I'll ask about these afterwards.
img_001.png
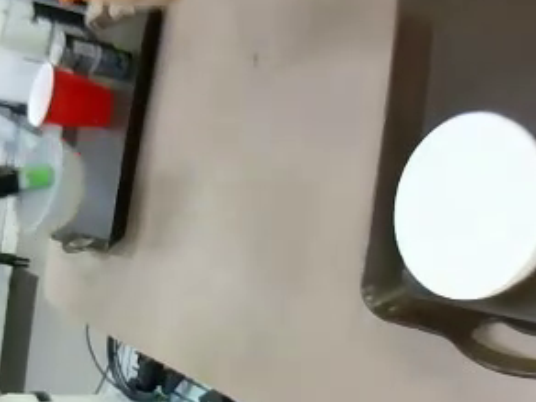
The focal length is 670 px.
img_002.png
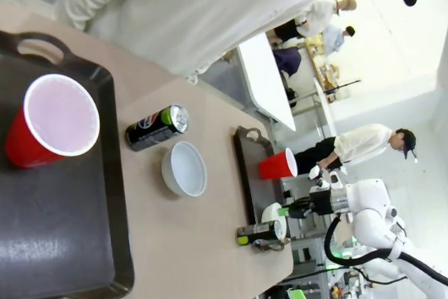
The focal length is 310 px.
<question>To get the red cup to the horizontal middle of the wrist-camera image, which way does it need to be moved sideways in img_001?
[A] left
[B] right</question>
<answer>B</answer>
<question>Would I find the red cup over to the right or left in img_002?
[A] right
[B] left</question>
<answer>B</answer>
